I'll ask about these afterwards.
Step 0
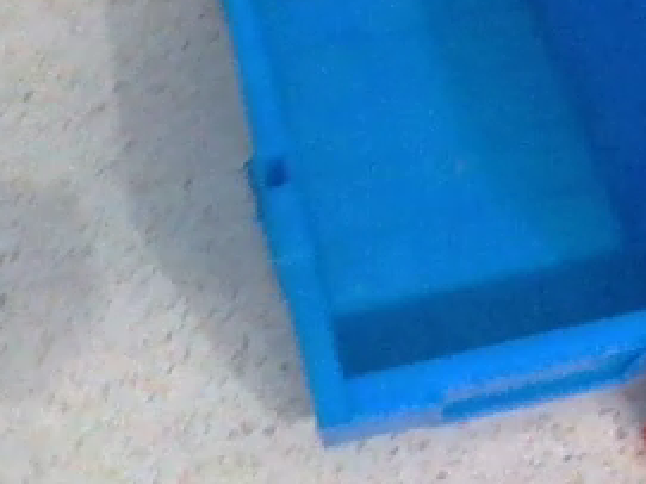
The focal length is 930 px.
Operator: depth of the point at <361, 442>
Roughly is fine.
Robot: Approx. 36 cm
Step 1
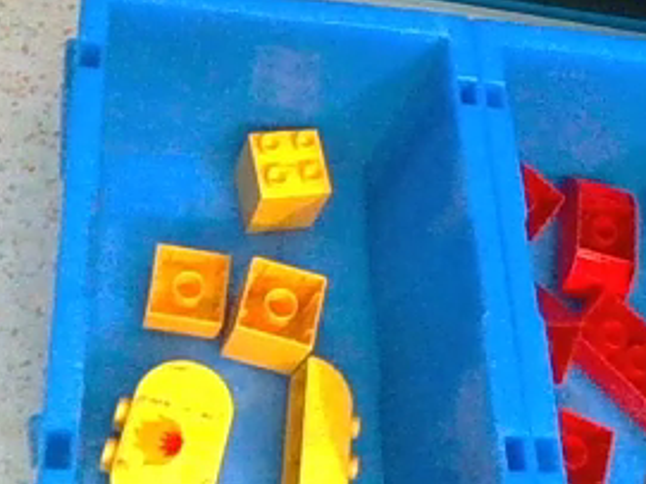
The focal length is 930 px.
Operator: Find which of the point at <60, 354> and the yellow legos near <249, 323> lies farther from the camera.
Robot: The yellow legos near <249, 323>
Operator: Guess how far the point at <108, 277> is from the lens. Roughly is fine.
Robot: Approx. 40 cm
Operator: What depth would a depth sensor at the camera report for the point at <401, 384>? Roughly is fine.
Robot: Approx. 39 cm
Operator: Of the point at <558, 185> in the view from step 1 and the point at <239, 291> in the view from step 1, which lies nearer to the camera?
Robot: The point at <239, 291> in the view from step 1
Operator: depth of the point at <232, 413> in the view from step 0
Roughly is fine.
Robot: Approx. 37 cm
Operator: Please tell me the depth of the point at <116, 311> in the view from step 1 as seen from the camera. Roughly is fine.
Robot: Approx. 40 cm
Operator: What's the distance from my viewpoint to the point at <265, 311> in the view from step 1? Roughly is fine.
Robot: Approx. 38 cm
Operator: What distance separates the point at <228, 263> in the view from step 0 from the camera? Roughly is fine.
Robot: Approx. 40 cm
